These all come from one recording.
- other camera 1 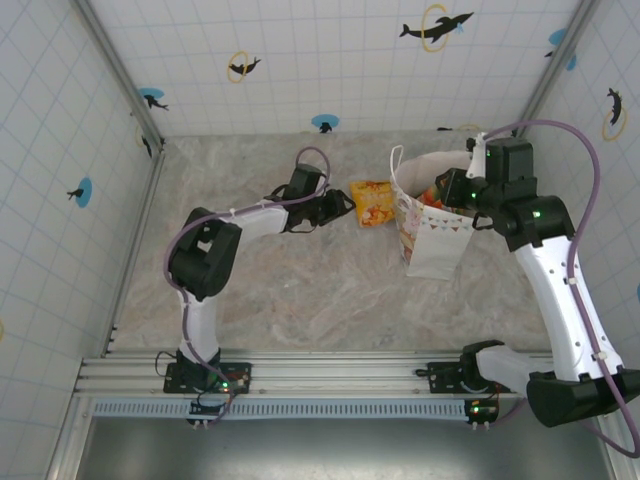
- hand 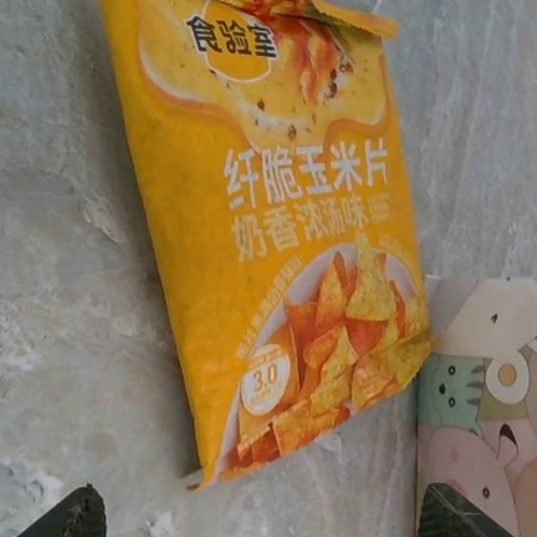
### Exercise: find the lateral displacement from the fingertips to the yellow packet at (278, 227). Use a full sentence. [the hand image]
To be in line with the yellow packet at (278, 227), the fingertips should slide 0.2 inches right.

